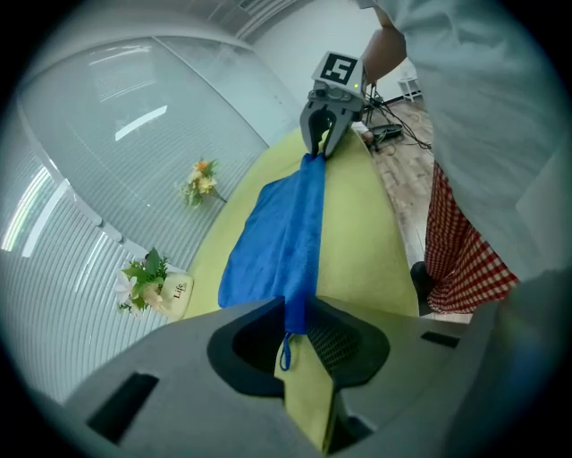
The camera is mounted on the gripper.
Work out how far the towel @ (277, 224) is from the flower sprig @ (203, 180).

Roughly 48.7cm

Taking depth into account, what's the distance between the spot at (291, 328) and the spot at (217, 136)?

Roughly 94.8cm

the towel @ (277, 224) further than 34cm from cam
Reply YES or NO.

NO

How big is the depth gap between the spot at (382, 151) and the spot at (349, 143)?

Roughly 105.5cm

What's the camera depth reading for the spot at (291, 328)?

Roughly 11.0cm

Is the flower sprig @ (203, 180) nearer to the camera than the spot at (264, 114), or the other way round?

The flower sprig @ (203, 180)

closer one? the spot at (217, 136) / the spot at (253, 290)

The spot at (253, 290)

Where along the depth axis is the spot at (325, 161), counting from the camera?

Roughly 24.5cm

